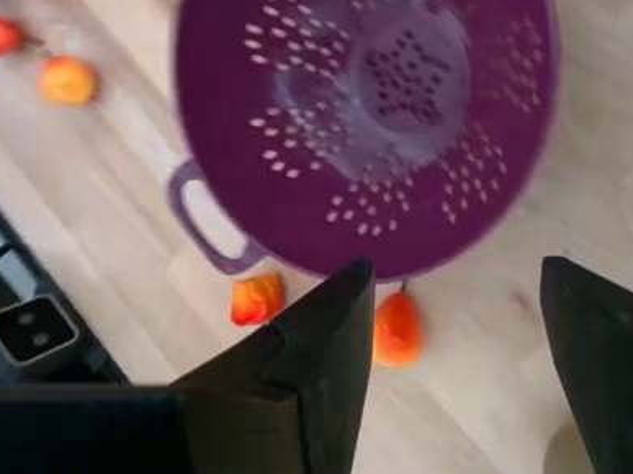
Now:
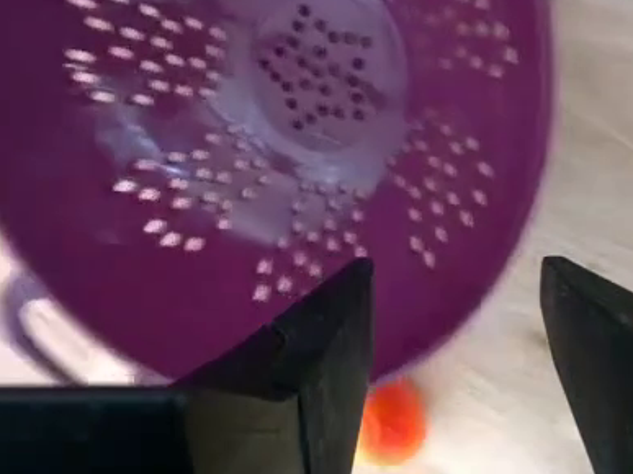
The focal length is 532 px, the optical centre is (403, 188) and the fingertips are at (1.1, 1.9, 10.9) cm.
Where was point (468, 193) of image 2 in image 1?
[488, 181]
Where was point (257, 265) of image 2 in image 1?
[333, 198]
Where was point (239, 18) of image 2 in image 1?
[363, 30]
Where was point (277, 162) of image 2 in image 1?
[361, 133]
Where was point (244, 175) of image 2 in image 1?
[336, 136]
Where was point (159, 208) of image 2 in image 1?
[276, 143]
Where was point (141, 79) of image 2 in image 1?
[286, 53]
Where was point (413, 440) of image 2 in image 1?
[412, 350]
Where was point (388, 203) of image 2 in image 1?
[432, 178]
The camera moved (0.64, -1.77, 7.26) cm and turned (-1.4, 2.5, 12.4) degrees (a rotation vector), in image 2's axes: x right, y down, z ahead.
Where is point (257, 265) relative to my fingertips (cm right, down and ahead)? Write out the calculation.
Same point in image 1: (333, 198)
Lens distortion: small
Corrected for the turn = (333, 198) rotated by (1.4, -2.5, -12.4) degrees = (312, 203)
Shift in y = 203 - 265 = -62 px
Pixels from centre = 203 - 188 = 15 px
Depth = (focal length * move down - pixels from centre * move ahead) / shift = (532 * (-1.77) - 15 * 7.26) / (-62) = (-941.64 - 108.9) / (-62) = -1050.54 / (-62) = 16.9 cm
Right of the camera = (x - centre x) * depth / focal length = (257 - 403) * 16.9 / 532 = -4.6 cm
Down from the camera = (y - centre y) * depth / focal length = (265 - 188) * 16.9 / 532 = 2.4 cm
Offset = (right, down, depth) - fingertips = (-4.6, 2.4, 16.9) - (1.1, 1.9, 10.9) = (-5.7, 0.5, 6.0) cm
Would the fingertips close on that exact spot? no
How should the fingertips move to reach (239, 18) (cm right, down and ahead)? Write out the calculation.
Same point in image 1: (363, 30)
Lens distortion: small
Corrected for the turn = (363, 30) rotated by (1.4, -2.5, -12.4) degrees = (304, 30)
Shift in x = 304 - 239 = 65 px
Pixels from centre = 304 - 403 = -99 px
Depth = (focal length * move right - pixels from centre * move ahead) / shift = (532 * 0.64 - (-99) * 7.26) / 65 = (340.48 - (-718.74)) / 65 = 1059.22 / 65 = 16.3 cm
Right of the camera = (x - centre x) * depth / focal length = (239 - 403) * 16.3 / 532 = -5.0 cm
Down from the camera = (y - centre y) * depth / focal length = (18 - 188) * 16.3 / 532 = -5.2 cm
Offset = (right, down, depth) - fingertips = (-5.0, -5.2, 16.3) - (1.1, 1.9, 10.9) = (-6.1, -7.1, 5.4) cm
Would the fingertips close on that exact spot? no
